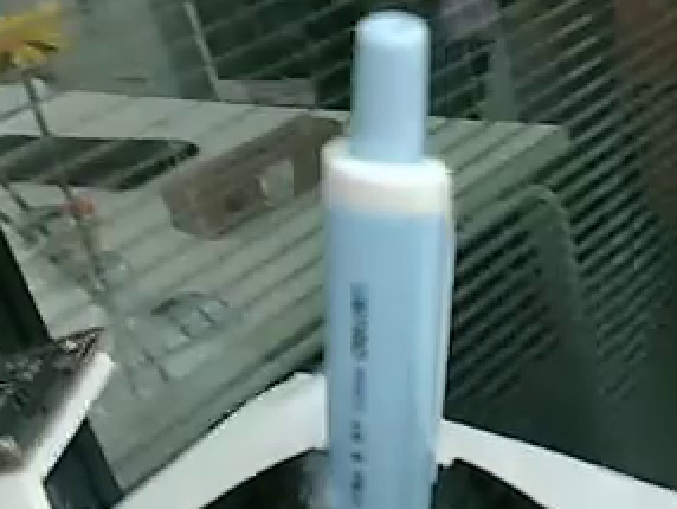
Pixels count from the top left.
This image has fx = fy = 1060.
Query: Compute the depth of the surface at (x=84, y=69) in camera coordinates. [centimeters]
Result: 73.9 cm
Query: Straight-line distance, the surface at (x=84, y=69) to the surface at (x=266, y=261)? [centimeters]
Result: 20.4 cm
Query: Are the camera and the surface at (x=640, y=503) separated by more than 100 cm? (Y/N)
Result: N
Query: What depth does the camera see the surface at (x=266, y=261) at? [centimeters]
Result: 85.2 cm
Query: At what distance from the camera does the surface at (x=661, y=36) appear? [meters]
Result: 1.079 m
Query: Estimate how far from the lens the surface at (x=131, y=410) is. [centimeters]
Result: 76.1 cm
